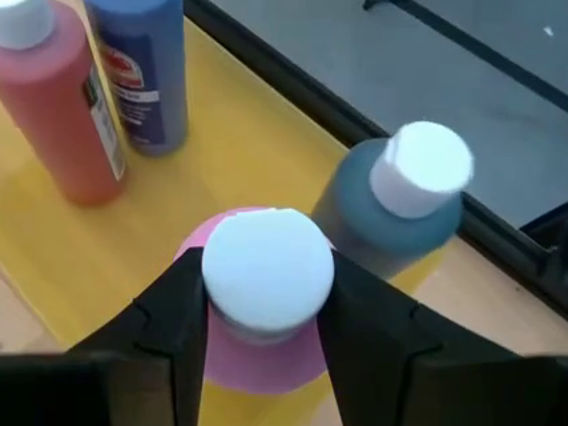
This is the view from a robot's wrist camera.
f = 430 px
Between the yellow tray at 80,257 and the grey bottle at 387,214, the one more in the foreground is the grey bottle.
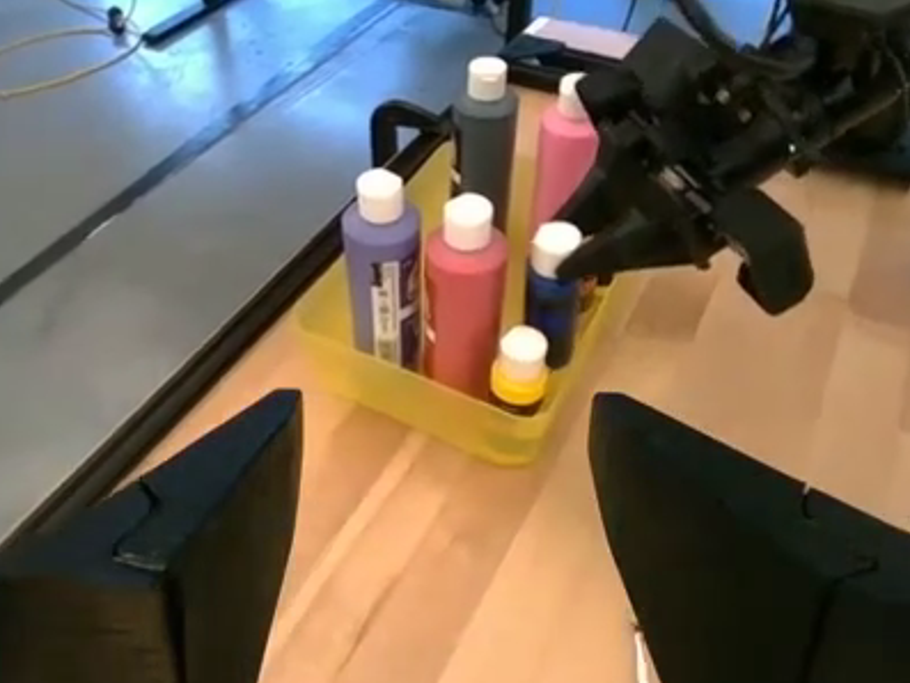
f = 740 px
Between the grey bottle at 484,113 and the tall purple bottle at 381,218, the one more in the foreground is the tall purple bottle.
